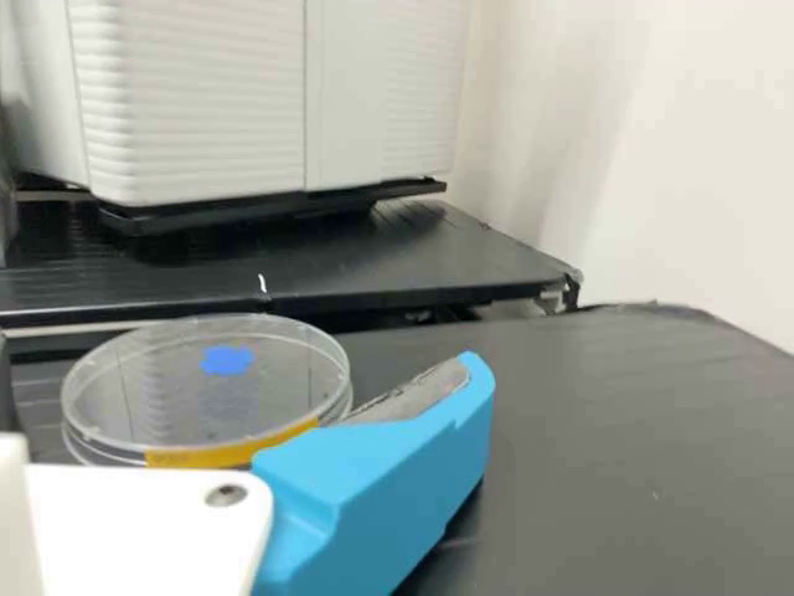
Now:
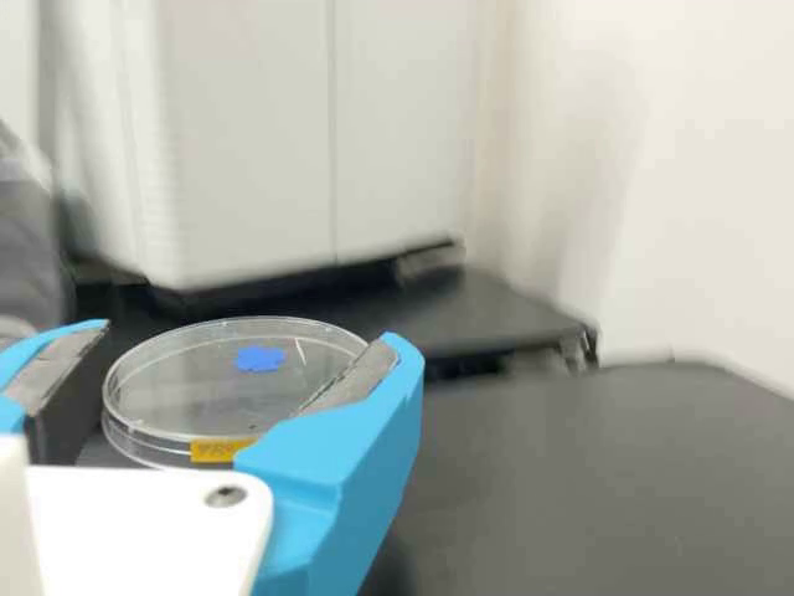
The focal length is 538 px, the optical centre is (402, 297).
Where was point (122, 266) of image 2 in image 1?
[68, 183]
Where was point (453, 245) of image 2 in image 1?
[433, 181]
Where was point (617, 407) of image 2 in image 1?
[597, 350]
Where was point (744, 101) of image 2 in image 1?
[755, 28]
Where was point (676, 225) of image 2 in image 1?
[670, 165]
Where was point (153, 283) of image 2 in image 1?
[101, 203]
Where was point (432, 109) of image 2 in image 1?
[417, 27]
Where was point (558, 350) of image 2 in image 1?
[538, 293]
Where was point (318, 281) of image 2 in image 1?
[287, 211]
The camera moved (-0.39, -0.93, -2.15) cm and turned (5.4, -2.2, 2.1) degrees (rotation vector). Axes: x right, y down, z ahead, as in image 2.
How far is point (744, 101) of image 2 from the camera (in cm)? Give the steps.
In image 1: (755, 28)
Lens distortion: small
Corrected for the turn = (755, 28) rotated by (-5.4, 2.2, -2.1) degrees = (760, 70)
Parallax in y = 70 - 101 = -31 px
Pixels from centre = 70 - 297 = -227 px
Depth = (focal length * move down - pixels from centre * move ahead) / parallax = (538 * (-0.93) - (-227) * (-2.15)) / (-31) = (-500.34 - 488.05) / (-31) = -988.39 / (-31) = 31.9 cm
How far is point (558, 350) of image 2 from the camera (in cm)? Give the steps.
In image 1: (538, 293)
Lens distortion: small
Corrected for the turn = (538, 293) rotated by (-5.4, 2.2, -2.1) degrees = (561, 339)
Parallax in y = 339 - 350 = -11 px
Pixels from centre = 339 - 297 = 42 px
Depth = (focal length * move down - pixels from centre * move ahead) / parallax = (538 * (-0.93) - 42 * (-2.15)) / (-11) = (-500.34 - (-90.3)) / (-11) = -410.04 / (-11) = 37.3 cm
